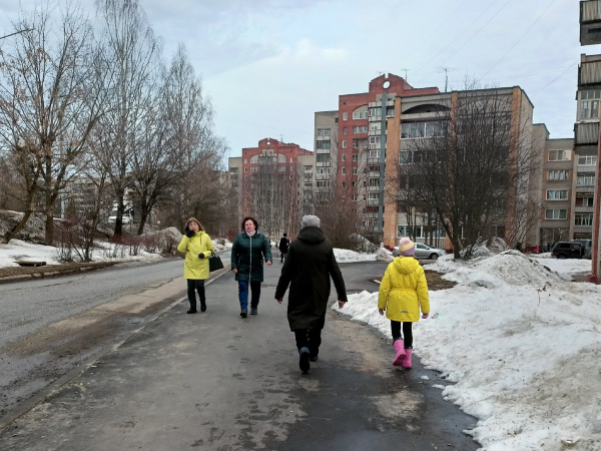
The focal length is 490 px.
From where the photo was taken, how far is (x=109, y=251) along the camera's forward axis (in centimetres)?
2688

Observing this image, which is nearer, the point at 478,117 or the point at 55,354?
the point at 55,354

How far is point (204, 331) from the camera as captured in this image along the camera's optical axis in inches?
286

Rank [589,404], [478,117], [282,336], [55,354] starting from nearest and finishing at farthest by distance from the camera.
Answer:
[589,404] < [55,354] < [282,336] < [478,117]

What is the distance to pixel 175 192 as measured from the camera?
39614mm

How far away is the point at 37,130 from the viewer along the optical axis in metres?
23.9

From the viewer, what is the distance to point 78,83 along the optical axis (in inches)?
999

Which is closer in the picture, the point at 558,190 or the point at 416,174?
the point at 416,174

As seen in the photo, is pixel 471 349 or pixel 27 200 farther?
pixel 27 200

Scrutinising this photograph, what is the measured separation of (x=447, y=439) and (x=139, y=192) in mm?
35095

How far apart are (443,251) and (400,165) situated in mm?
15347

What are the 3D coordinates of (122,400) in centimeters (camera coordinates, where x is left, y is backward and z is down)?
(156, -426, 153)

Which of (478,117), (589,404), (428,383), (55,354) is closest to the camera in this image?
(589,404)

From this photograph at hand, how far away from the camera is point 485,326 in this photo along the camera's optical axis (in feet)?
21.8

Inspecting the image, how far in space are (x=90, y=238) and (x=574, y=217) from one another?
61478 millimetres

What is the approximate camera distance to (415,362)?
5.86m

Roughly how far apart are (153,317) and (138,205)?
31260 millimetres

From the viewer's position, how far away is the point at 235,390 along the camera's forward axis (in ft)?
15.1

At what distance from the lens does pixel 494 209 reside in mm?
22013

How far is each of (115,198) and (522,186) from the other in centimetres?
2368

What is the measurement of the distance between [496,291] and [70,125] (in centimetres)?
2314

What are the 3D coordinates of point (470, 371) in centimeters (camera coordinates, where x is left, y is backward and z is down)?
(-180, -513, 154)

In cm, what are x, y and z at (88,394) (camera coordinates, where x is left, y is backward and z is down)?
(191, -439, 152)
